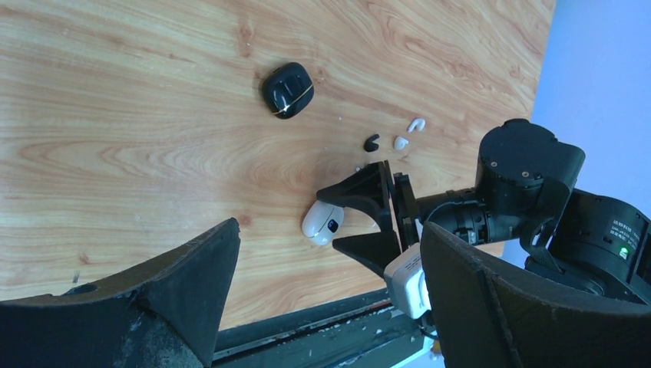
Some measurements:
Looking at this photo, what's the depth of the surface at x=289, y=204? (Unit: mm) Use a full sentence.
Seen from the camera, the surface at x=289, y=204 lies at a depth of 367 mm.
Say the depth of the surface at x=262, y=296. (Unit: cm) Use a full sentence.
From where the picture was taken, the surface at x=262, y=296 is about 36.3 cm away.
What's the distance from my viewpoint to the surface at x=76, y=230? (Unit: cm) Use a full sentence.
In this image, the depth of the surface at x=76, y=230 is roughly 23.9 cm.
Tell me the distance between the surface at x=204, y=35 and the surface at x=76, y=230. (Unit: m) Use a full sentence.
The surface at x=204, y=35 and the surface at x=76, y=230 are 0.181 m apart.
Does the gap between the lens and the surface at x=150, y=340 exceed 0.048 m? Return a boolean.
true
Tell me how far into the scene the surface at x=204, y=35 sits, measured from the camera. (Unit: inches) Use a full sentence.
The depth of the surface at x=204, y=35 is 10.8 in.
